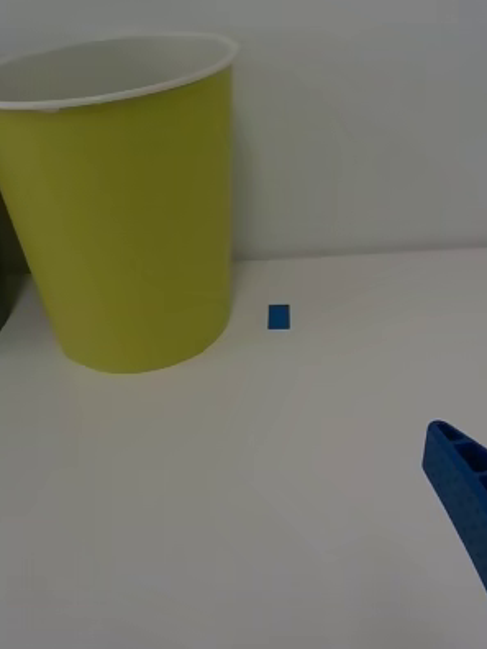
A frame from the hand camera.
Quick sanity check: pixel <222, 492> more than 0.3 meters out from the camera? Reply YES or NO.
YES
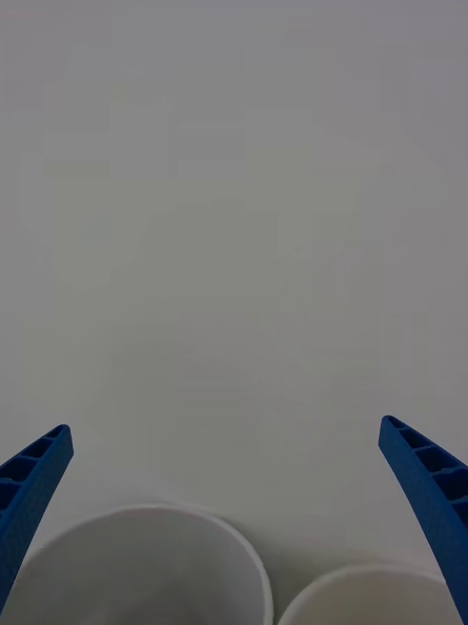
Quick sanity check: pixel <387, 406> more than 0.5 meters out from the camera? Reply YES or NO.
NO
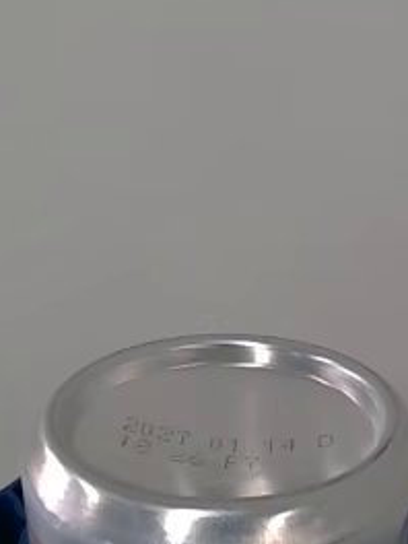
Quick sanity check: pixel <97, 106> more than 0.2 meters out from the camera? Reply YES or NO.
YES
